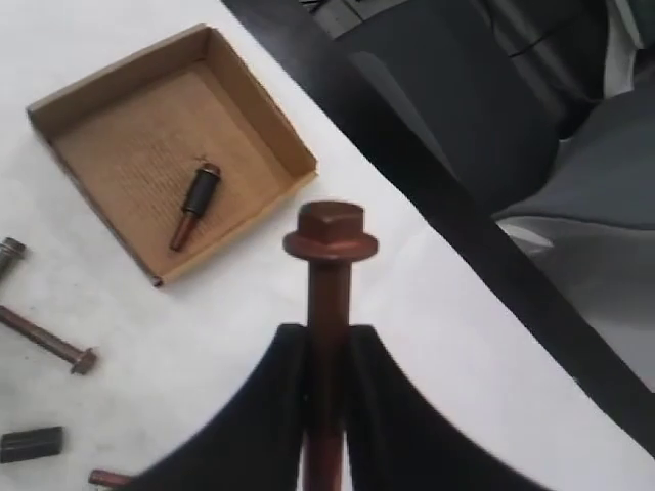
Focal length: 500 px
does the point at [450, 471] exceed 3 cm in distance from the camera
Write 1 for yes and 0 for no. 1
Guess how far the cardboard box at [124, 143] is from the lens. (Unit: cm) 39.5
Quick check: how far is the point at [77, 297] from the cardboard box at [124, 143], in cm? 12.2
